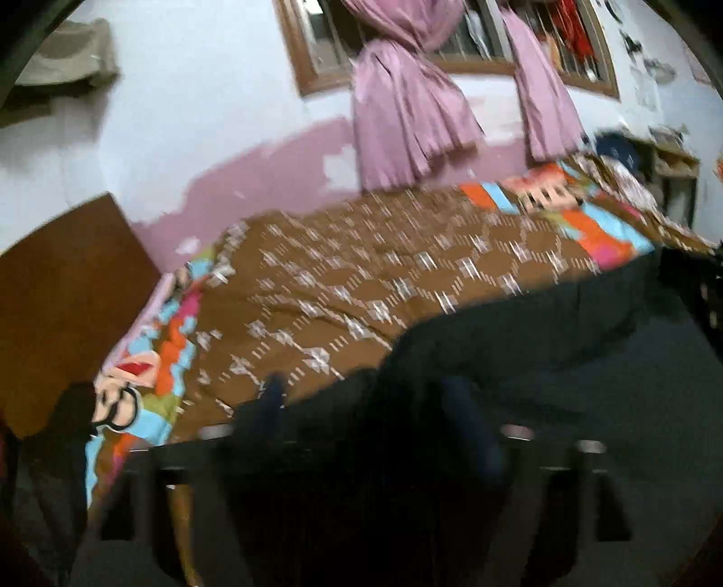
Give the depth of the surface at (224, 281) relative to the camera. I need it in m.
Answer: The camera is 0.612 metres from the surface at (224, 281).
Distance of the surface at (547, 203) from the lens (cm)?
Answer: Approximately 70.4 centimetres.
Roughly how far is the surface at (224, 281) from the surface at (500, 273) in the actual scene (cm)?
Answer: Close to 59.2 centimetres.
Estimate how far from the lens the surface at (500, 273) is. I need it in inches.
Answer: Roughly 15.3 inches from the viewpoint.
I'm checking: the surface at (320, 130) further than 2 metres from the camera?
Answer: Nope
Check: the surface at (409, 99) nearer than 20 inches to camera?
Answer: Nope
